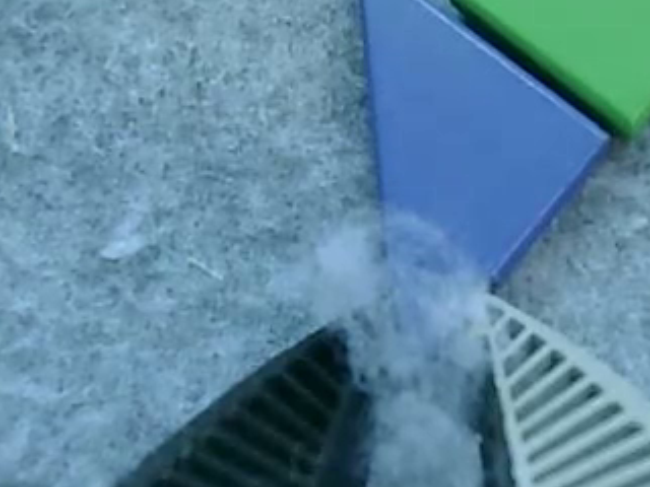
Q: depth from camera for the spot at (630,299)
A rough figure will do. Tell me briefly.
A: Depth: 13 centimetres.
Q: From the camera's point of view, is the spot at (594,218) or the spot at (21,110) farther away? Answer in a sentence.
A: I think the spot at (21,110).
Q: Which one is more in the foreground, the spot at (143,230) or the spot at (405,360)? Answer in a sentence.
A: The spot at (405,360) is the nearer one.
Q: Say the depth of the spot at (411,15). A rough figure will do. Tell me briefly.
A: Estimated at 13 centimetres.
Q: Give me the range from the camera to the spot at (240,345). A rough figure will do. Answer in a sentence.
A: I'd say 14 centimetres.
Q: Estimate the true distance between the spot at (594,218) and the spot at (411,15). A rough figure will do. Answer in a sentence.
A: The distance is about 4 centimetres.
